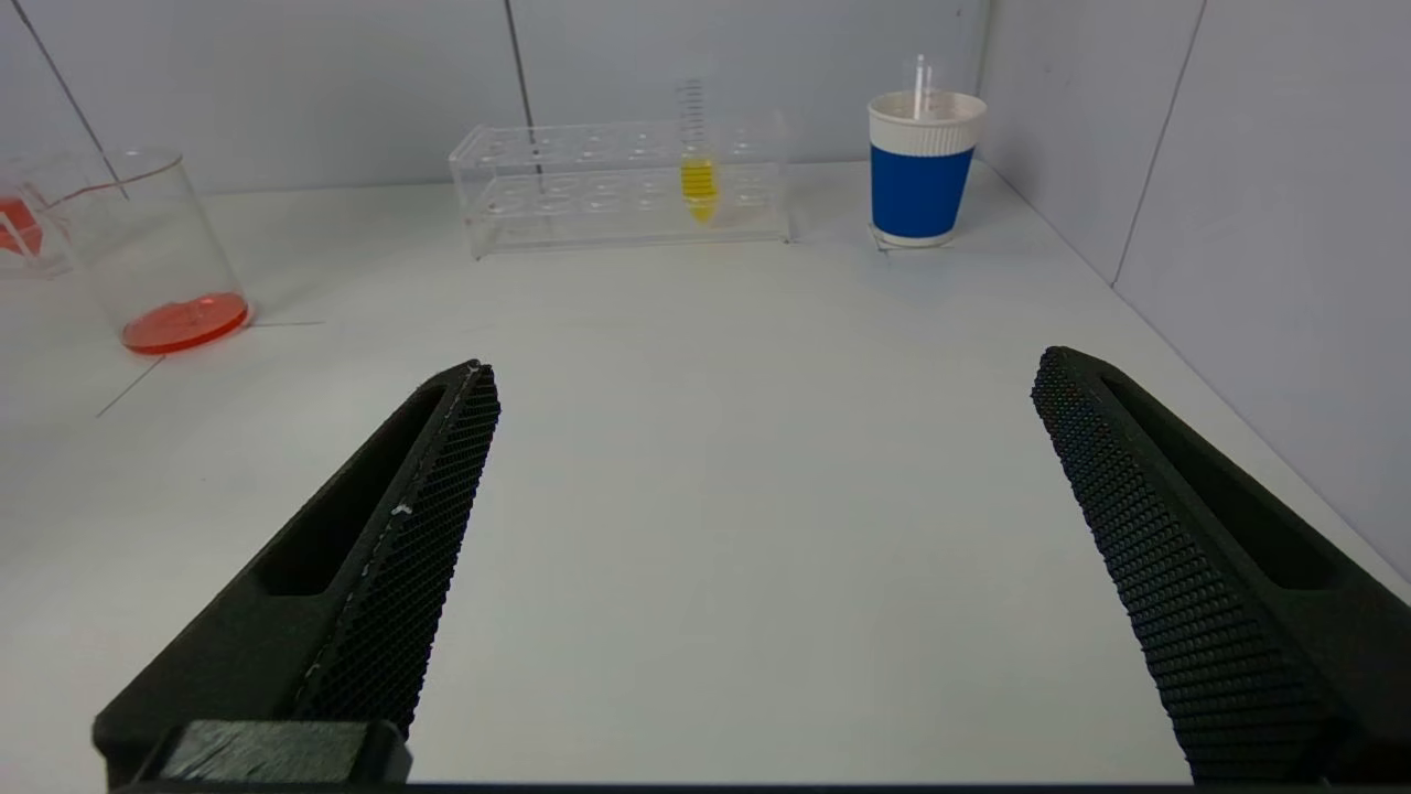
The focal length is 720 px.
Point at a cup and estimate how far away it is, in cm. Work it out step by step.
Position in the image: (923, 139)
Endpoints: (927, 94), (927, 245)
Size in the image = 245 - 94 = 151 px
Physical size: about 10.5 cm
Distance from the camera = focal length * physical size / size in the image = 720 * 10.5 / 151 = 50.1 cm
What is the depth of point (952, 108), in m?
0.492
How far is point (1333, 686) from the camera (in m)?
0.061
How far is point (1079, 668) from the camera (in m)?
0.243
